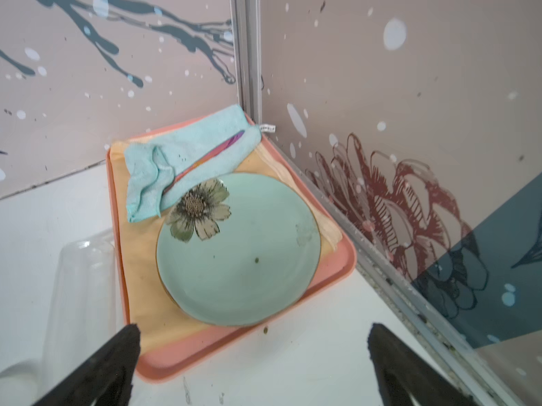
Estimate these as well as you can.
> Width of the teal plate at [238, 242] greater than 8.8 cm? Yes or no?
yes
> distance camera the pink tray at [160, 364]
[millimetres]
about 225 mm
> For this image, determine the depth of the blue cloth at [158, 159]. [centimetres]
about 37.7 cm
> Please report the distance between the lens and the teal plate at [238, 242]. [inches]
about 11.6 in
